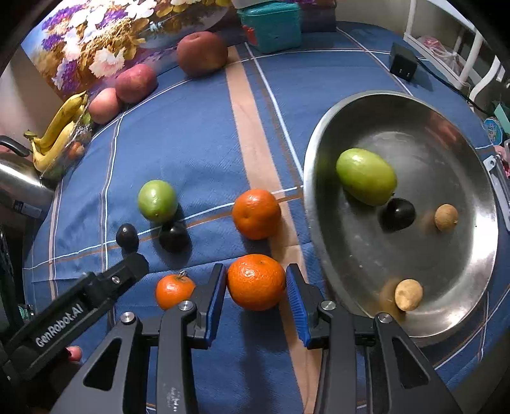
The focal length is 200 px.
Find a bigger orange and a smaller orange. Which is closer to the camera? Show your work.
Bigger orange: pixel (255, 278), depth ≈ 11.1 cm
Smaller orange: pixel (255, 210), depth ≈ 13.2 cm
Depths: 11.1 < 13.2
Closer: bigger orange
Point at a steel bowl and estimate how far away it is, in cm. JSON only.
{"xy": [365, 259], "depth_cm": 13.6}
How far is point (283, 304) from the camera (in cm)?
14.0
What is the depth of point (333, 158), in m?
0.143
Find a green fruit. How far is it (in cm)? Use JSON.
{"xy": [369, 178], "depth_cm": 11.7}
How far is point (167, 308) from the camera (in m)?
0.128
